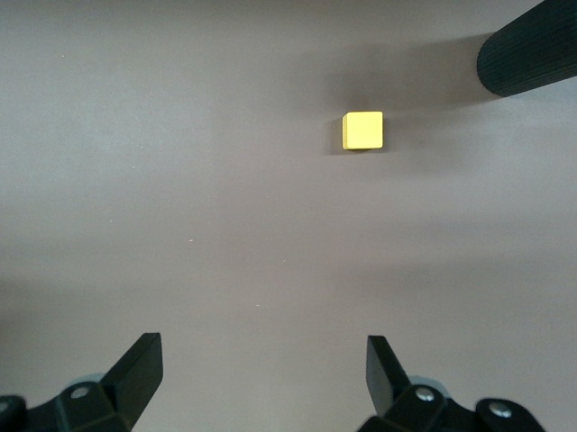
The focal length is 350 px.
Suppose a calibration error shifted a marker from the black cylinder at (x=532, y=54) to the yellow block at (x=361, y=126). In which direction is the shift, right or left?
A) left B) right
A
Would the black cylinder at (x=532, y=54) sit on the right once the photo is rotated through 180 degrees?
A) yes B) no
B
If you spun the picture half a turn, which of the yellow block at (x=361, y=126) or the black cylinder at (x=532, y=54) would sit lower in the frame?
A) the black cylinder B) the yellow block
A
